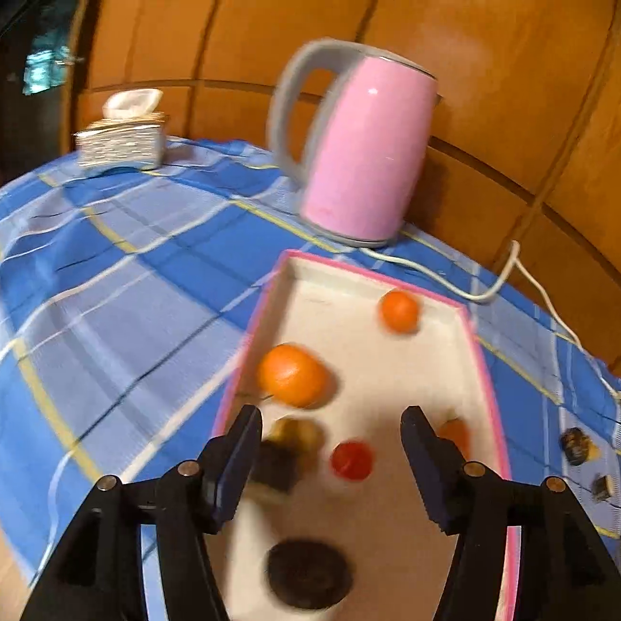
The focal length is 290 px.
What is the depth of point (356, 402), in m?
0.21
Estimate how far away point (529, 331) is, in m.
0.38
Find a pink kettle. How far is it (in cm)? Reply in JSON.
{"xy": [357, 173], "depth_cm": 28.9}
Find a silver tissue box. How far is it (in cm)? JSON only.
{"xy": [111, 143], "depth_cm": 32.6}
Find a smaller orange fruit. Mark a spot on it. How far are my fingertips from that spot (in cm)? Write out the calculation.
Where the fingertips would meet: pixel (329, 409), depth ≈ 13.1 cm
Smaller orange fruit: pixel (400, 307), depth ≈ 25.7 cm
Ahead = object depth - fingertip depth = 25.7 - 13.1 = 12.6 cm
Right of the fingertips ≈ 6.3 cm
Down from the fingertips ≈ -5.8 cm
Total distance = sqrt(ahead^2 + right^2 + down^2) = sqrt(12.6^2 + 6.3^2 + (-5.8)^2) = 15.2 cm
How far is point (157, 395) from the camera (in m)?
0.17
